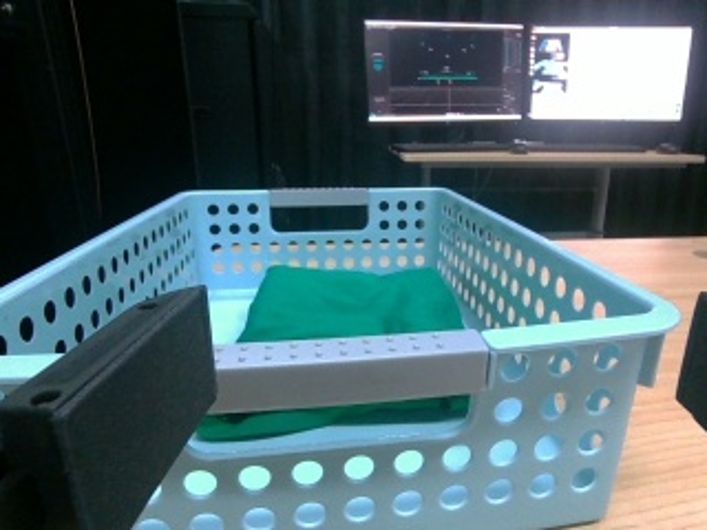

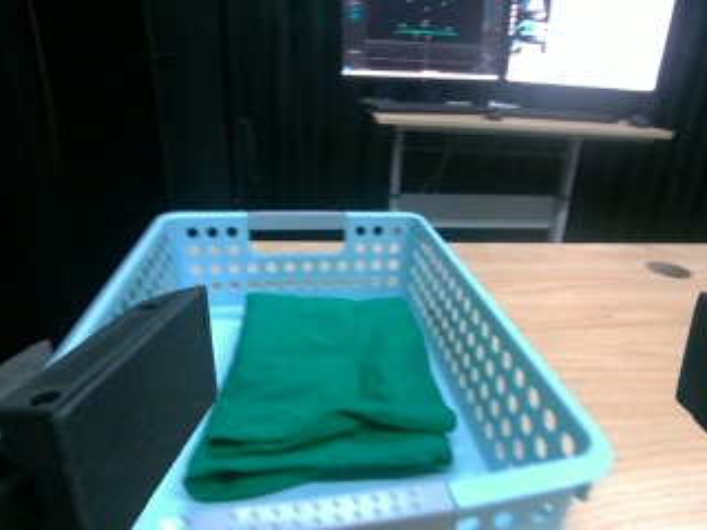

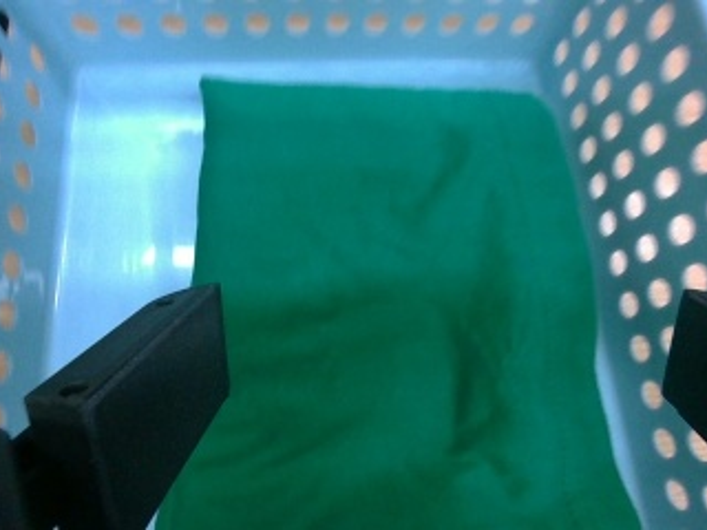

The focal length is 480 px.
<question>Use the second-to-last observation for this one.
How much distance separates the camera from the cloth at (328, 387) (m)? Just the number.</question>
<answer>0.30</answer>
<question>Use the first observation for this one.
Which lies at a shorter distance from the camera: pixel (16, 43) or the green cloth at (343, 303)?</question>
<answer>green cloth at (343, 303)</answer>
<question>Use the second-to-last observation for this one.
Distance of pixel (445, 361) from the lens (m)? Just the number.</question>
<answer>0.33</answer>
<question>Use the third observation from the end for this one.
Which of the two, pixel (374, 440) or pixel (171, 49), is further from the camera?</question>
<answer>pixel (171, 49)</answer>
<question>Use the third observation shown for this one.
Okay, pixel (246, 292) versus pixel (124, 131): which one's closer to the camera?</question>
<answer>pixel (246, 292)</answer>
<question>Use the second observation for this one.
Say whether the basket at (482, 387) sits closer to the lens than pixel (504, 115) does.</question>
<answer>yep</answer>
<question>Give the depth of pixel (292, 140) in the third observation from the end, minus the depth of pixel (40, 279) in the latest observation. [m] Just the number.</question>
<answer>1.95</answer>
